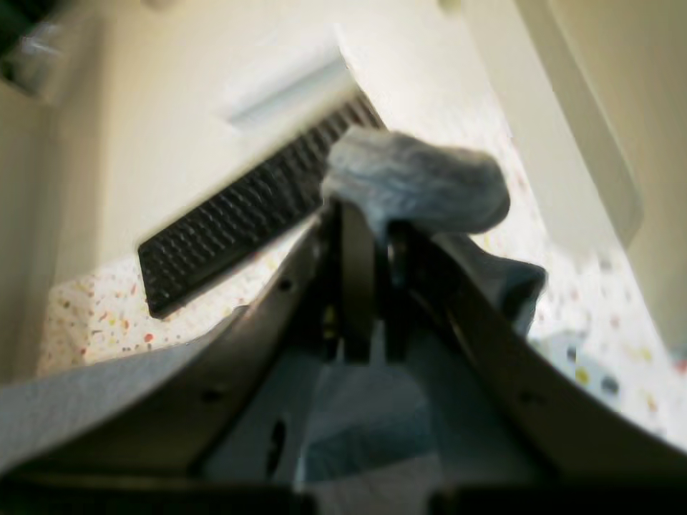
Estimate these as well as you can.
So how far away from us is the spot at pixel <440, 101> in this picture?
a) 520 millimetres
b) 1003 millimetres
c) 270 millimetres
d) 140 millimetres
a) 520 millimetres
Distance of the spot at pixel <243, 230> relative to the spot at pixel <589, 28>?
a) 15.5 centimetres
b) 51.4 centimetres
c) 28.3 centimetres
b) 51.4 centimetres
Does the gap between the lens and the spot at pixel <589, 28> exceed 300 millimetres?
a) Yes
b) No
a) Yes
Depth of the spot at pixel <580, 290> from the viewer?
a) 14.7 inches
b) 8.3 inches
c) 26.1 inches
a) 14.7 inches
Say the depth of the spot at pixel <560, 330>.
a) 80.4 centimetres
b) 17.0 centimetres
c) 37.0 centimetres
c) 37.0 centimetres
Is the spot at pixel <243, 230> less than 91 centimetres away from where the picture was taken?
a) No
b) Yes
b) Yes
